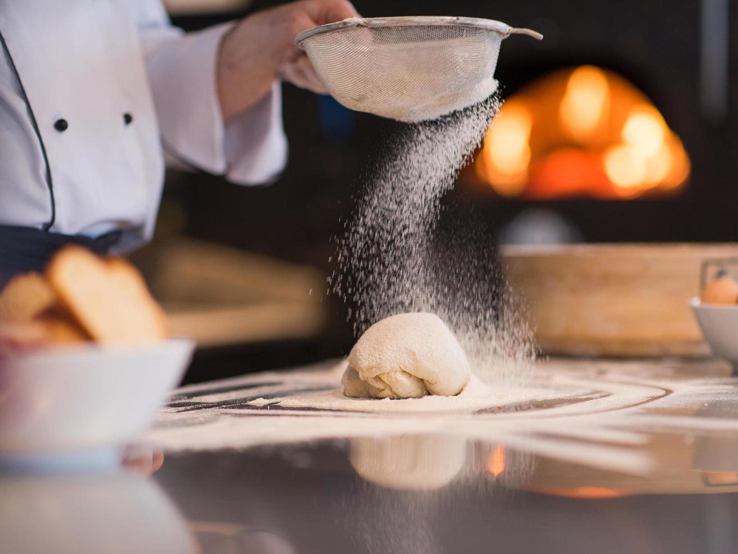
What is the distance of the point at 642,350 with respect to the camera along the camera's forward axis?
4.47 ft

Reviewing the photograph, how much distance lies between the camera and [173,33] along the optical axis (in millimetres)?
1430

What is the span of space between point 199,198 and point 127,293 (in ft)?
12.4

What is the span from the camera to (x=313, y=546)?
407 mm

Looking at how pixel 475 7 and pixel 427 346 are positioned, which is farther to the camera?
pixel 475 7

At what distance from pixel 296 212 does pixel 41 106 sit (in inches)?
115

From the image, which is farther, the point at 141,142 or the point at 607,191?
the point at 607,191

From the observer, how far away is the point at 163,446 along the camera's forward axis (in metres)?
0.63

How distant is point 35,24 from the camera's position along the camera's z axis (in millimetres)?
1116

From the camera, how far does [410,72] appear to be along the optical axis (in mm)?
961

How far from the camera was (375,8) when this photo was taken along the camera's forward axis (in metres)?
3.76

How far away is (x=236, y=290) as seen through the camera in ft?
12.6

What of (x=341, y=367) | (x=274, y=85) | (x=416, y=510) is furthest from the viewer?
(x=274, y=85)

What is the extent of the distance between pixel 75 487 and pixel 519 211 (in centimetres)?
322

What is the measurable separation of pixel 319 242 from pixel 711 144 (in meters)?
1.79

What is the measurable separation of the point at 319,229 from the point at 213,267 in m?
0.55

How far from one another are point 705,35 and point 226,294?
238 cm

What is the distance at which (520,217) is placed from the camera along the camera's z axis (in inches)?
141

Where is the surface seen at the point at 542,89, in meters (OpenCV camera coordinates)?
(0.83, -0.90, 3.90)

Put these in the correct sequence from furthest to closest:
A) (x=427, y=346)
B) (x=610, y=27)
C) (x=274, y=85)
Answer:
(x=610, y=27) > (x=274, y=85) > (x=427, y=346)

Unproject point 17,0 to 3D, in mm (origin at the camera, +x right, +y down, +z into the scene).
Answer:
(-475, -373, 1104)

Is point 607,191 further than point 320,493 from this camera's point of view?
Yes

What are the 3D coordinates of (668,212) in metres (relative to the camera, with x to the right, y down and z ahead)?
(1.25, -0.27, 3.39)
